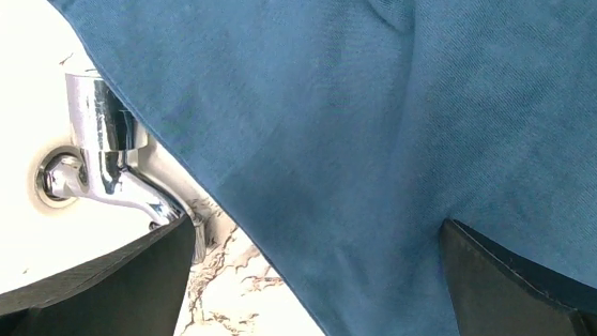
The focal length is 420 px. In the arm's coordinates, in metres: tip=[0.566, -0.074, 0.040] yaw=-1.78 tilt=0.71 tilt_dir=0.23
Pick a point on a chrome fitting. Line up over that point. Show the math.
Chrome fitting: at (98, 155)
Spot straight below the gripper: (325, 222)
Error right in the picture ≈ -0.089 m
Error up in the picture ≈ 0.022 m
Picture right, in the arm's axes = (cos(yaw), sin(yaw)) = (cos(-1.78), sin(-1.78)) = (-0.208, -0.978)
Picture up, in the arm's axes = (-sin(yaw), cos(yaw)) = (0.978, -0.208)
Move = error right × picture right + error up × picture up = -0.089 × (-0.208, -0.978) + 0.022 × (0.978, -0.208) = (0.040, 0.082) m
Target = tip + move = (0.566, -0.074) + (0.040, 0.082) = (0.606, 0.008) m
Distance to move = √(0.040² + 0.082²) = 0.091 m
Lined up to begin with (within 0.02 m)? 0.091 ≥ 0.02, so no
